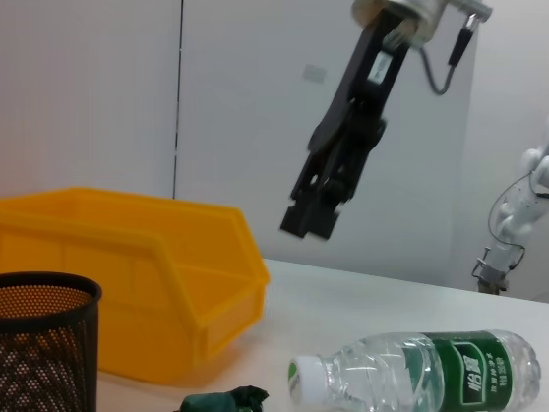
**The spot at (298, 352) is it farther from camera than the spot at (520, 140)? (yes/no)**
no

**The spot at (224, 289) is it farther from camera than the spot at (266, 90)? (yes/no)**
no

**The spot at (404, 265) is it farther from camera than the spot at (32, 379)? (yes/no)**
yes

